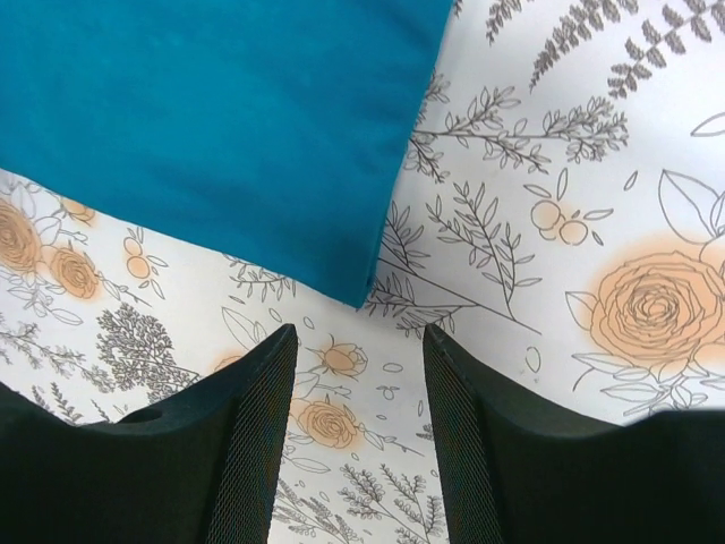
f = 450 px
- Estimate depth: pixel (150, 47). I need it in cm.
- 15.7 cm or so.
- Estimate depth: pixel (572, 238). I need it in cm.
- 14.3 cm or so.
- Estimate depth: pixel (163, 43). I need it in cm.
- 15.5 cm or so.
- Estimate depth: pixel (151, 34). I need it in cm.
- 15.5 cm or so.
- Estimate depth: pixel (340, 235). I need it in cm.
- 16.5 cm or so.
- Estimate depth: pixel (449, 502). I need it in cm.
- 10.4 cm or so.
